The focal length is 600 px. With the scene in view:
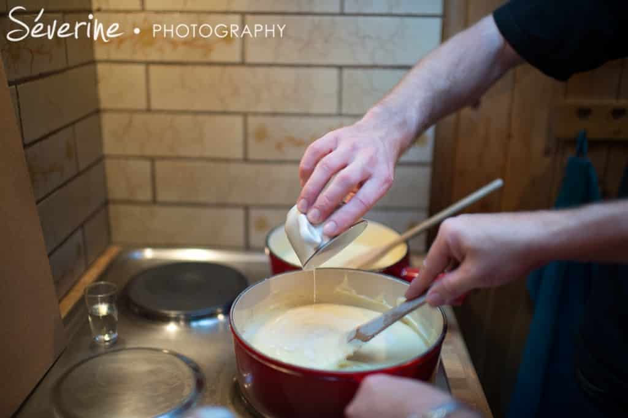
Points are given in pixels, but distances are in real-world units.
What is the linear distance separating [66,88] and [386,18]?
1.97 feet

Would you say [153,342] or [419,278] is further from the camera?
[153,342]

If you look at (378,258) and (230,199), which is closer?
(378,258)

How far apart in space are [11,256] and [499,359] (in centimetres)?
107

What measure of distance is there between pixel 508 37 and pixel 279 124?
47 centimetres

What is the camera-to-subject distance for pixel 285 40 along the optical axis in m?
1.16

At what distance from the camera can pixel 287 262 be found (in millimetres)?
960

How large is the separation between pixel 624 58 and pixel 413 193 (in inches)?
19.4

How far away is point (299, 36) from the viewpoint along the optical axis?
1161mm

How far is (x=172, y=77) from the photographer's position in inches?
46.6

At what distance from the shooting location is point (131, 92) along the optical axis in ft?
3.92

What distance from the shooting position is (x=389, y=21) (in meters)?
1.16

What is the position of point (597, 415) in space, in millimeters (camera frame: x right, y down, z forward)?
(464, 337, 982)

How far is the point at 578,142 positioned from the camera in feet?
3.95

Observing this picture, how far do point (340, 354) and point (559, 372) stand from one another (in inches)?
26.7

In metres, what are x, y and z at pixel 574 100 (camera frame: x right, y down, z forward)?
(0.53, -0.22, 1.22)

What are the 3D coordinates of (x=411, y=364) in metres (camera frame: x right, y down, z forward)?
(0.11, 0.17, 0.66)

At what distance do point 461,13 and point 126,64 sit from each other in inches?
26.1

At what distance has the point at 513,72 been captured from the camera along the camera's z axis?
1.22 m

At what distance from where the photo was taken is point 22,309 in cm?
79

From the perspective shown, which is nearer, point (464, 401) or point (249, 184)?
point (464, 401)

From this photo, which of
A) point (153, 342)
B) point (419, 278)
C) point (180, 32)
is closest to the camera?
point (419, 278)

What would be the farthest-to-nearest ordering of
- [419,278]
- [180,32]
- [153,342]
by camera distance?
[180,32] > [153,342] > [419,278]
